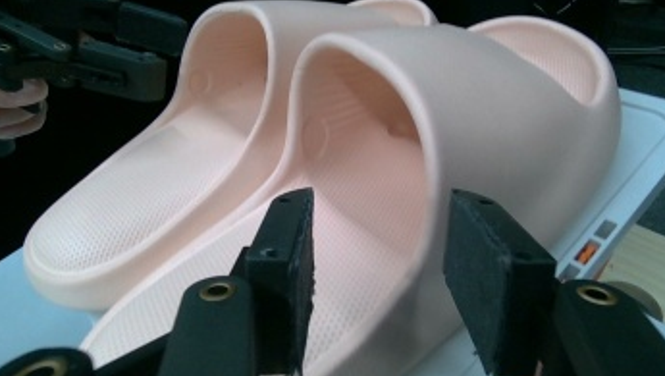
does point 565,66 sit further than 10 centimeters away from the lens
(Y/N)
Y
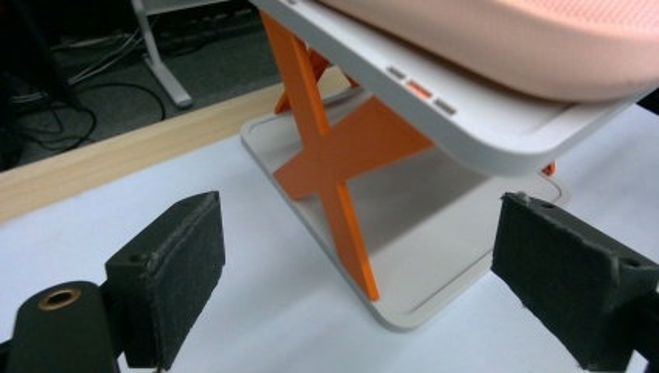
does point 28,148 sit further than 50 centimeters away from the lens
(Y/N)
Y
